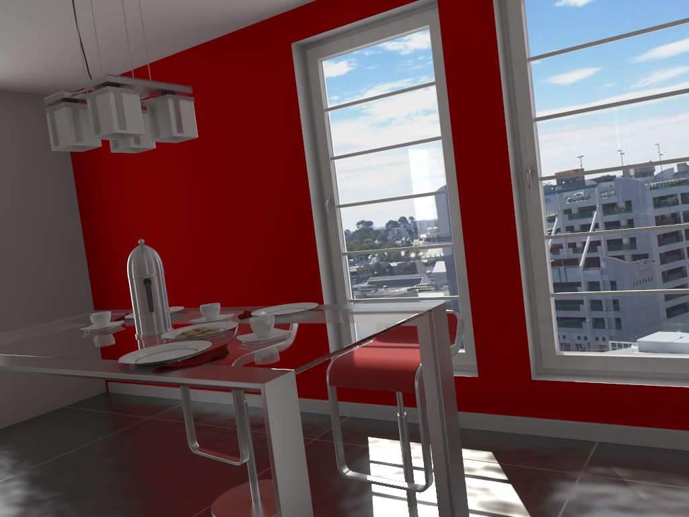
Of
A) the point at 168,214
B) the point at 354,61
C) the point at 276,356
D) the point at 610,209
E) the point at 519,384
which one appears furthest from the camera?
the point at 168,214

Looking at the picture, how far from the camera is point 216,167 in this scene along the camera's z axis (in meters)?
4.24

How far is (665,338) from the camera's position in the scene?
2915 mm

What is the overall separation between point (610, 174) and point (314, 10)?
198 centimetres

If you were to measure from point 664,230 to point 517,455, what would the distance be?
4.28ft

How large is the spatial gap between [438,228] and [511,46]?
1.06 meters

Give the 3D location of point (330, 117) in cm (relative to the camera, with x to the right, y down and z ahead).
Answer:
(-9, -90, 381)

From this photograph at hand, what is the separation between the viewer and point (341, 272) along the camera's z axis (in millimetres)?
3895

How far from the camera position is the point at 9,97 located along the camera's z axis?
15.6 feet

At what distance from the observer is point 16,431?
4.42 meters

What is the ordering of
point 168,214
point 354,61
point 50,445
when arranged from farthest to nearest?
1. point 168,214
2. point 50,445
3. point 354,61

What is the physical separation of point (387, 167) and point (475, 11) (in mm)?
995

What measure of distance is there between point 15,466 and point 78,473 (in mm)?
558

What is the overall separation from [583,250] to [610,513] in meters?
1.29

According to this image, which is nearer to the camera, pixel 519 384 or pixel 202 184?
pixel 519 384

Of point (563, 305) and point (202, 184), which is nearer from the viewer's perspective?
point (563, 305)

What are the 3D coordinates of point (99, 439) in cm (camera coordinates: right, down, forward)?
(-165, 122, 402)

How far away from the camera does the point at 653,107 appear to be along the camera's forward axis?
2820mm

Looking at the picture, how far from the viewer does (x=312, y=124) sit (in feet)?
12.8

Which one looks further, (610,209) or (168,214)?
(168,214)

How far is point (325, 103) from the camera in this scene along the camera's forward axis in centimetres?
382

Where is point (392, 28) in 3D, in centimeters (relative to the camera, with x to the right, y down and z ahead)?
(28, -134, 348)

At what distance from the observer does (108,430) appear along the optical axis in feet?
13.7
